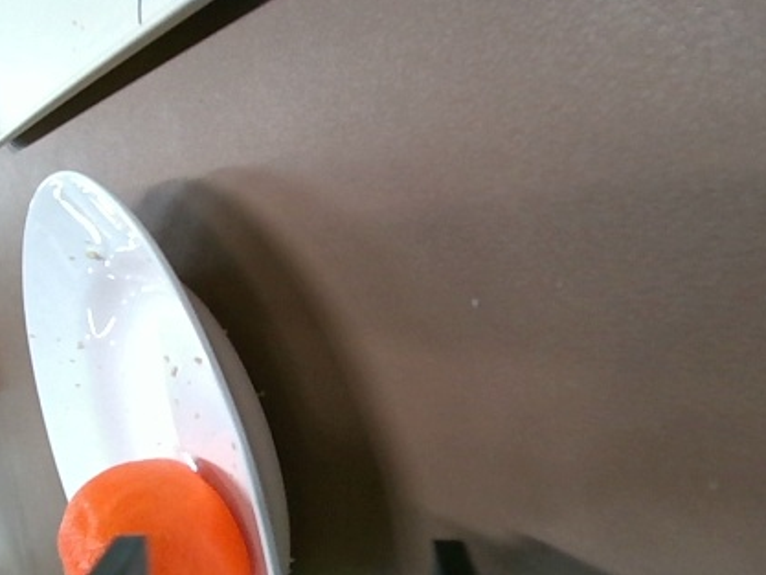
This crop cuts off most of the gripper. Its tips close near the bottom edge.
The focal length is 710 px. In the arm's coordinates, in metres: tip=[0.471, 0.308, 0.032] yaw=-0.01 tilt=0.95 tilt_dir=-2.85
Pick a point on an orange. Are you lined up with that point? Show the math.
Orange: at (157, 498)
Spot straight below the gripper: (421, 505)
Offset right in the picture: about -0.097 m
Offset up in the picture: about -0.037 m
Picture right, in the arm's axes = (cos(yaw), sin(yaw)) = (cos(-0.01), sin(-0.01)) = (1.000, -0.010)
Picture up, in the arm's axes = (-sin(yaw), cos(yaw)) = (0.010, 1.000)
Move = offset right * picture right + offset up * picture up = -0.097 * (1.000, -0.010) + (-0.037) * (0.010, 1.000) = (-0.097, -0.036) m
New position = tip + move = (0.471, 0.308) + (-0.097, -0.036) = (0.374, 0.272) m
Length of the move = sqrt((-0.097)^2 + (-0.036)^2) = 0.103 m
Lined up (within 0.02 m)? 0.103 >= 0.02, so no
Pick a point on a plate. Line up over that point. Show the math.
Plate: at (140, 375)
Spot straight below the gripper: (421, 505)
Offset right in the picture: about -0.171 m
Offset up in the picture: about -0.024 m, after correcting for the viewing angle (in raw pixels, the point is above the landing spot)
Picture right, in the arm's axes = (cos(yaw), sin(yaw)) = (cos(-0.01), sin(-0.01)) = (1.000, -0.010)
Picture up, in the arm's axes = (-sin(yaw), cos(yaw)) = (0.010, 1.000)
Move = offset right * picture right + offset up * picture up = -0.171 * (1.000, -0.010) + (-0.024) * (0.010, 1.000) = (-0.171, -0.022) m
New position = tip + move = (0.471, 0.308) + (-0.171, -0.022) = (0.300, 0.286) m
Length of the move = sqrt((-0.171)^2 + (-0.022)^2) = 0.172 m
Lined up already (within 0.02 m)? 0.172 >= 0.02, so no
